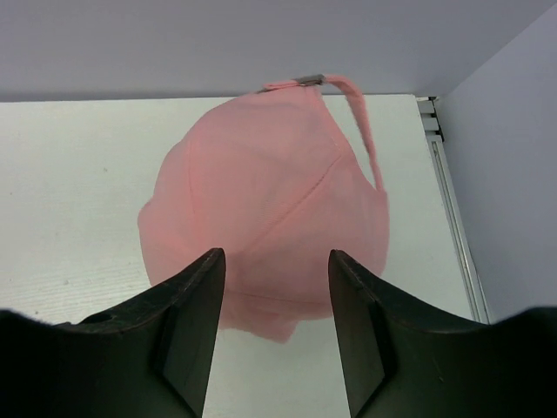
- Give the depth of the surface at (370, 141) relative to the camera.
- 478 mm
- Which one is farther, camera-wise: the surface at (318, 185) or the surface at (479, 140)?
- The surface at (479, 140)
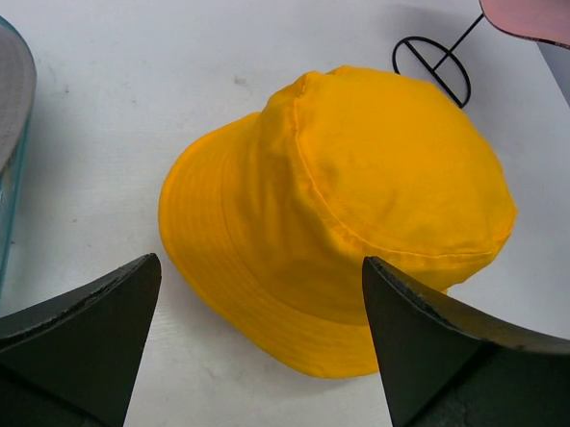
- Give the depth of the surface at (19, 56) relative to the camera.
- 273 mm
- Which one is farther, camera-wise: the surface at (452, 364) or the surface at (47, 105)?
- The surface at (47, 105)
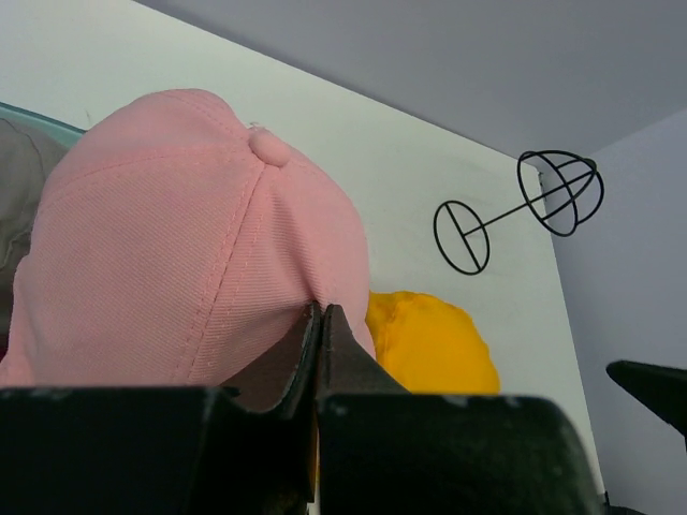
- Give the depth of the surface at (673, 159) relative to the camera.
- 828 mm
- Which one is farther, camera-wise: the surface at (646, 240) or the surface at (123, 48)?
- The surface at (646, 240)
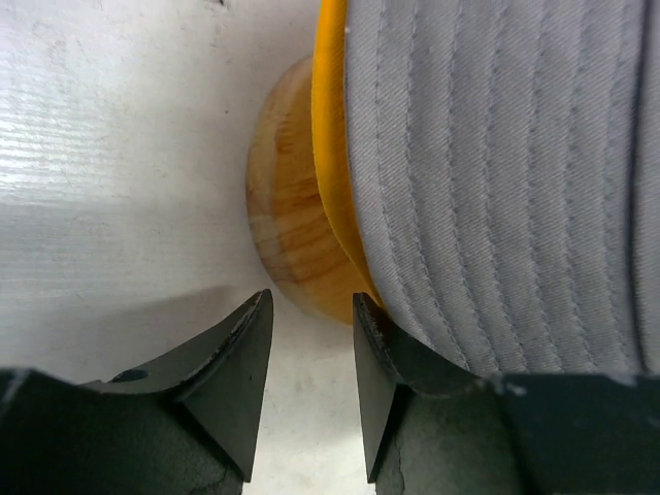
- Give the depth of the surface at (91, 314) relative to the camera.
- 146 mm
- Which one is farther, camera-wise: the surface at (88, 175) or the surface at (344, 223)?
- The surface at (88, 175)
